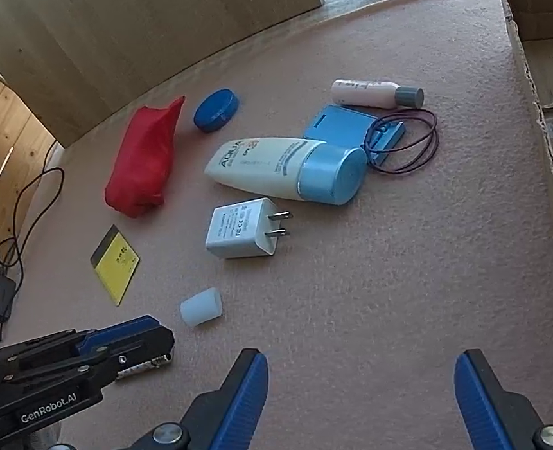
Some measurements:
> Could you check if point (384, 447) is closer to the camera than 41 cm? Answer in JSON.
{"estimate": true}
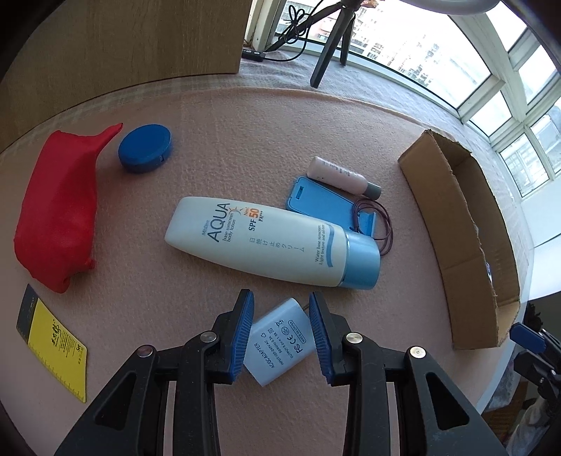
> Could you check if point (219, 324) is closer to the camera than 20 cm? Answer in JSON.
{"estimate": true}
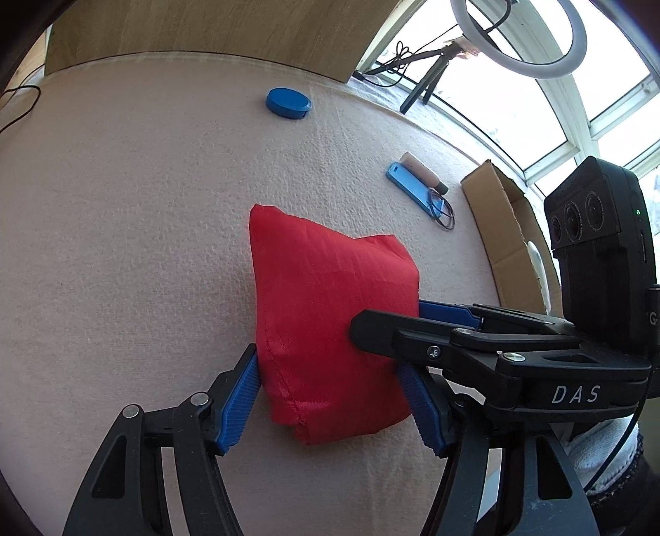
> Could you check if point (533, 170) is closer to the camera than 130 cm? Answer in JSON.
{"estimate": true}
